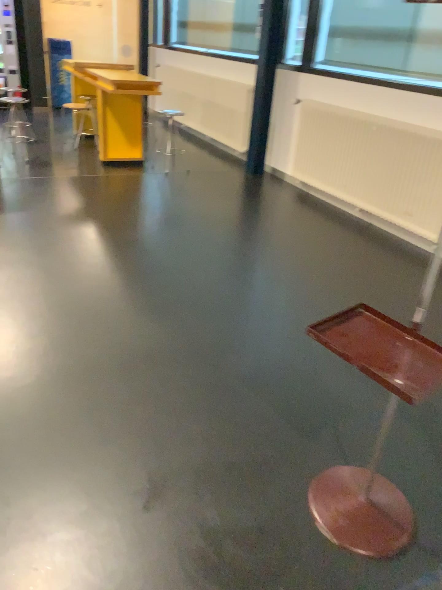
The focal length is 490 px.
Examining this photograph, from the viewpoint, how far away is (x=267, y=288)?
2977 mm

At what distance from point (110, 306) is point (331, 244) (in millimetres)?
1865

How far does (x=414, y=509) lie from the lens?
163 centimetres

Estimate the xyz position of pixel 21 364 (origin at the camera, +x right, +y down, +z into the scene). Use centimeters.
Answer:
(-87, 33, 215)

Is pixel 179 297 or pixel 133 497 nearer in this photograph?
pixel 133 497

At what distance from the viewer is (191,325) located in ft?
8.34

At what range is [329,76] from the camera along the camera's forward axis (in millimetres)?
4422

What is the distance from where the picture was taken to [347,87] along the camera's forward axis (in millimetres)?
4277

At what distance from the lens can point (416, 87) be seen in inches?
146

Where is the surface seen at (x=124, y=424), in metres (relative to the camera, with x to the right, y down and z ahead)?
(-0.37, 0.52, 1.87)

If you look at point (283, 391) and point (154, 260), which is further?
point (154, 260)

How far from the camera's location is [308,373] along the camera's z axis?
2.26m

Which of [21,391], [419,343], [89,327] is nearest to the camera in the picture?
[419,343]

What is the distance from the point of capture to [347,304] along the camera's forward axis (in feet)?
9.44

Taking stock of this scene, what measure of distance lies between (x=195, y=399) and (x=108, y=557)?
0.74 m

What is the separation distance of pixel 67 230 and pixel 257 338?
183cm

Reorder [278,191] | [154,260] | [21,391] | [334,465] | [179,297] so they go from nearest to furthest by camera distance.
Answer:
[334,465]
[21,391]
[179,297]
[154,260]
[278,191]

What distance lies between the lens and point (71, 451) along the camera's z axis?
1726 mm

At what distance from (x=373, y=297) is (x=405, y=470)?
137 cm

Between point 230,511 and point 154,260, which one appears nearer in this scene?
point 230,511

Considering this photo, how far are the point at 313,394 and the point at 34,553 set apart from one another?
1220 millimetres

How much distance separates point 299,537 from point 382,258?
2481mm

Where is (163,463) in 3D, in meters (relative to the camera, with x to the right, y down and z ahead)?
(-0.20, 0.61, 1.71)
